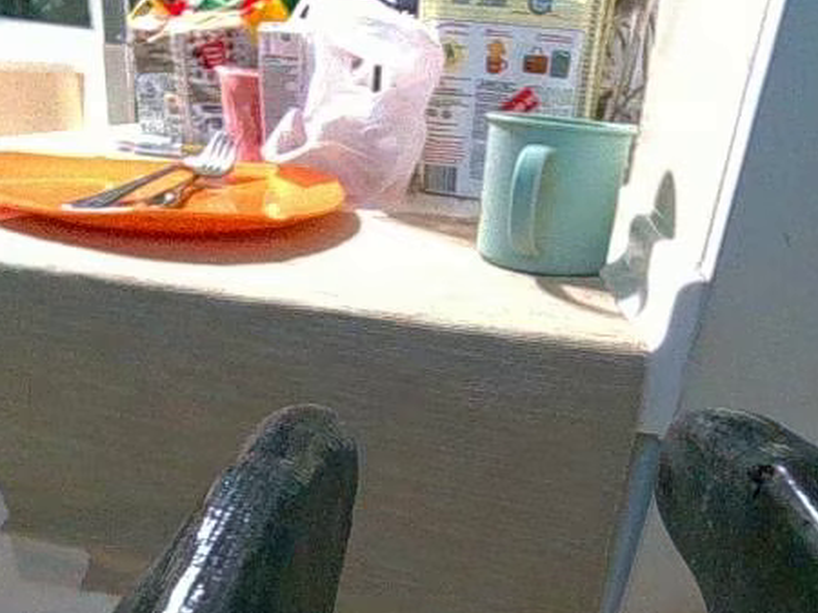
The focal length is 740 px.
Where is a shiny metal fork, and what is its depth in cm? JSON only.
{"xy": [213, 160], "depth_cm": 54.4}
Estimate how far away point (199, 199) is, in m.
0.482
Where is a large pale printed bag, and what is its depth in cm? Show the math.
Location: (359, 128)
Endpoints: (334, 173), (389, 7)
Size in the image = sqrt((389 - 334)^2 + (173 - 7)^2) = 175 px
Physical size ≈ 11.9 cm
Distance from the camera = focal length * physical size / size in the image = 740 * 11.9 / 175 = 50.3 cm
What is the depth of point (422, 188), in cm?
63.6
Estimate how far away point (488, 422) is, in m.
0.328
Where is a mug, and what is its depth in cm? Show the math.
Location: (553, 173)
Endpoints: (483, 189), (614, 200)
Size in the image = sqrt((614 - 483)^2 + (200 - 189)^2) = 131 px
Physical size ≈ 7.2 cm
Distance from the camera = focal length * physical size / size in the image = 740 * 7.2 / 131 = 40.7 cm
